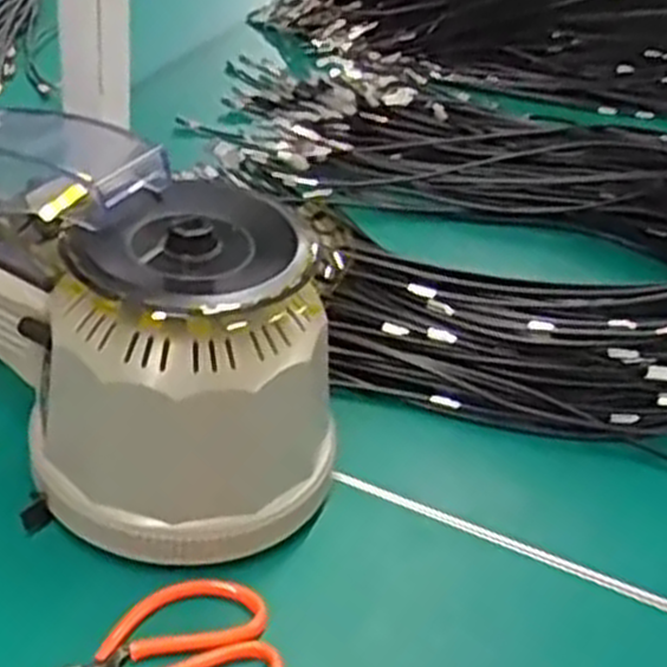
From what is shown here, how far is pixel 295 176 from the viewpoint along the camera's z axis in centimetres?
79.2

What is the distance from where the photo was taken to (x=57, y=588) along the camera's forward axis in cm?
43.3

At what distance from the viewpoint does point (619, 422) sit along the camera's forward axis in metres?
0.58

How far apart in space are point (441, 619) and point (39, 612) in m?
0.20

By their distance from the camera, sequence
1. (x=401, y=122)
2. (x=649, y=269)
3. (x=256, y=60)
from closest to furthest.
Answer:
(x=649, y=269), (x=401, y=122), (x=256, y=60)

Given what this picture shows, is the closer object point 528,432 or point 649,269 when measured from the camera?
point 528,432

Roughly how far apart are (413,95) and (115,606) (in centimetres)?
59.1

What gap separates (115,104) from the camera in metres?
0.56

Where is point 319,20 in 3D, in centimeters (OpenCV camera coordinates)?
(-1.8, -35.5, 108.6)

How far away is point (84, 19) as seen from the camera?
1.715 ft

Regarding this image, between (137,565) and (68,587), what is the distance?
0.114 feet

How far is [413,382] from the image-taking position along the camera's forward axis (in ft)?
1.90

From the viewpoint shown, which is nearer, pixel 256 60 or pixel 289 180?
pixel 289 180

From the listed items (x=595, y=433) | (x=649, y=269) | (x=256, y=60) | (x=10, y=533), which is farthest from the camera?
(x=256, y=60)

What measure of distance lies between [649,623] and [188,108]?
644 millimetres

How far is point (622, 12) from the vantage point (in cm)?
99.8

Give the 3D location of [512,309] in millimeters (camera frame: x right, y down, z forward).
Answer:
(109, -14, 587)

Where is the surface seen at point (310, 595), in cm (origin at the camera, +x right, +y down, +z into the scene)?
(-1.2, 13.2, 46.4)

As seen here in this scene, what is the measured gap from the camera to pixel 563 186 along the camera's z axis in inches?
31.48

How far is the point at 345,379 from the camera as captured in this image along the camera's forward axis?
1.916 ft

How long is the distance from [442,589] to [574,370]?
17.0cm

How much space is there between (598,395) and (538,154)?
1.020 ft

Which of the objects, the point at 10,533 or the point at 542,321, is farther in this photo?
the point at 542,321
